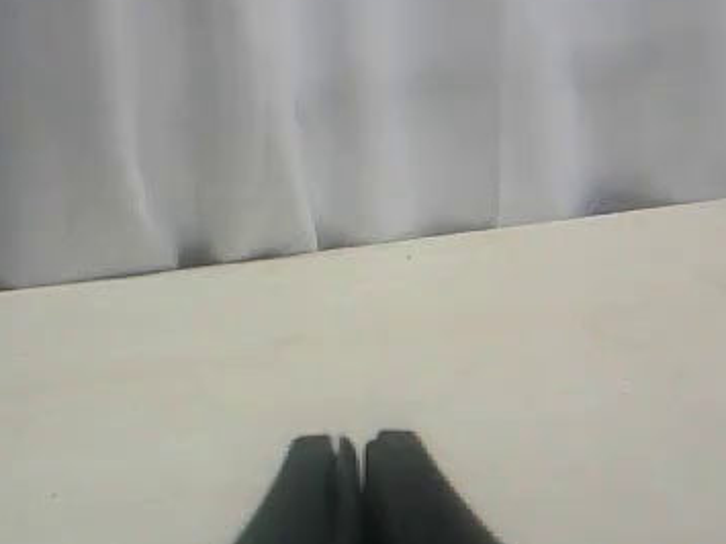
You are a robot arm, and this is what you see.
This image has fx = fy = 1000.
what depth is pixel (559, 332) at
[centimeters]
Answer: 57.2
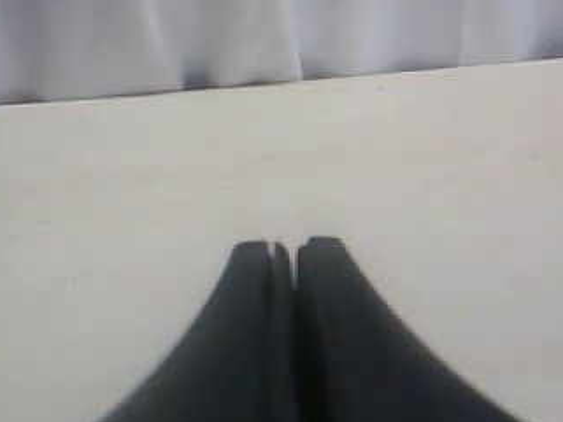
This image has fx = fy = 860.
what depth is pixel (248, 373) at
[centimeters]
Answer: 8.3
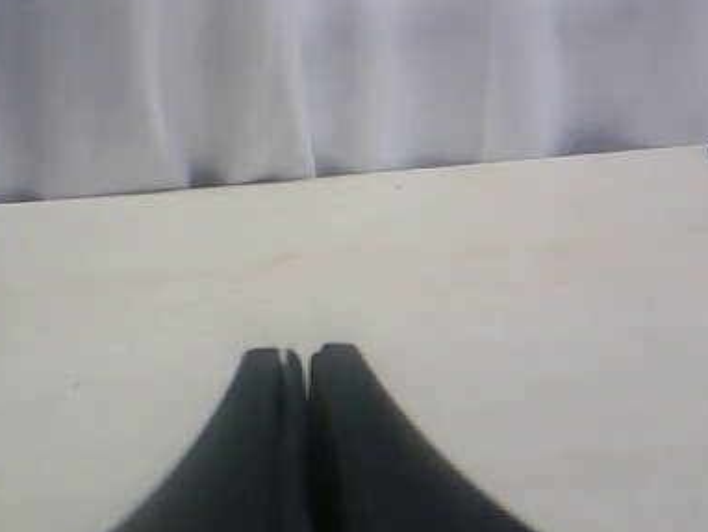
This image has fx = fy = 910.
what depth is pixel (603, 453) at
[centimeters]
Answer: 42.2
